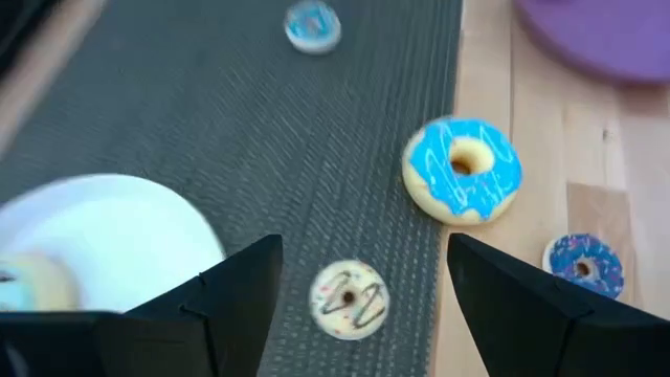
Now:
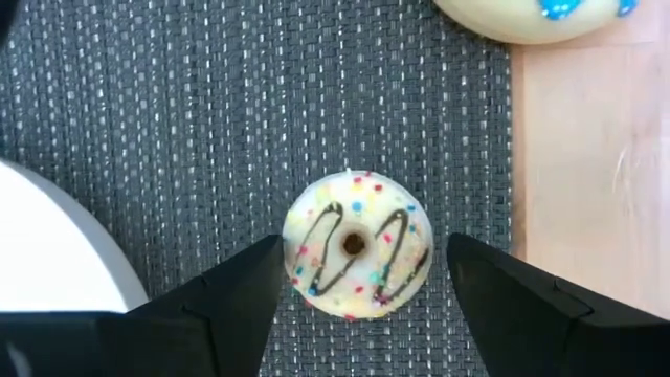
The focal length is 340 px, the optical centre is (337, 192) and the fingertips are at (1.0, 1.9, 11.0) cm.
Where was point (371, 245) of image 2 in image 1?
[357, 298]
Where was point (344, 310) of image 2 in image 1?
[336, 325]
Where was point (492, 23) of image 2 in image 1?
[431, 209]
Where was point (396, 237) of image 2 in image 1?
[371, 296]
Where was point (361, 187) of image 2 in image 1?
[362, 267]
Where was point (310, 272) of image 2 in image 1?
[324, 301]
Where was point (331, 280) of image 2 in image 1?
[333, 308]
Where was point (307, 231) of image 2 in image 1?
[333, 282]
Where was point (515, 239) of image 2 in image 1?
[434, 318]
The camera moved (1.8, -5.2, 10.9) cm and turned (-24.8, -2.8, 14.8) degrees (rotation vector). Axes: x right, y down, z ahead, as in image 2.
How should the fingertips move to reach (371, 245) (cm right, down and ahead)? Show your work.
Same point in image 1: (357, 298)
Lens distortion: small
Without the rotation = (357, 298) rotated by (24.8, 2.8, -14.8) degrees = (380, 139)
Disparity in y = 139 - 245 = -106 px
Pixels from centre = 139 - 192 = -53 px
Depth = (focal length * move down - pixels from centre * move ahead) / disparity = (340 * (-5.2) - (-53) * 10.9) / (-106) = (-1768 - (-577.7)) / (-106) = -1190.3 / (-106) = 11.2 cm
Right of the camera = (x - centre x) * depth / focal length = (371 - 337) * 11.2 / 340 = 1.1 cm
Down from the camera = (y - centre y) * depth / focal length = (245 - 192) * 11.2 / 340 = 1.7 cm
Offset = (right, down, depth) - fingertips = (1.1, 1.7, 11.2) - (1.0, 1.9, 11.0) = (0.1, -0.2, 0.2) cm
Between the fingers? yes
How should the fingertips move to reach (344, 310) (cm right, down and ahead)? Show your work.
Same point in image 1: (336, 325)
Lens distortion: small
Without the rotation = (336, 325) rotated by (24.8, 2.8, -14.8) degrees = (366, 167)
Disparity in y = 167 - 310 = -143 px
Pixels from centre = 167 - 192 = -25 px
Depth = (focal length * move down - pixels from centre * move ahead) / disparity = (340 * (-5.2) - (-25) * 10.9) / (-143) = (-1768 - (-272.5)) / (-143) = -1495.5 / (-143) = 10.5 cm
Right of the camera = (x - centre x) * depth / focal length = (344 - 337) * 10.5 / 340 = 0.2 cm
Down from the camera = (y - centre y) * depth / focal length = (310 - 192) * 10.5 / 340 = 3.6 cm
Offset = (right, down, depth) - fingertips = (0.2, 3.6, 10.5) - (1.0, 1.9, 11.0) = (-0.8, 1.7, -0.5) cm
Between the fingers? maybe
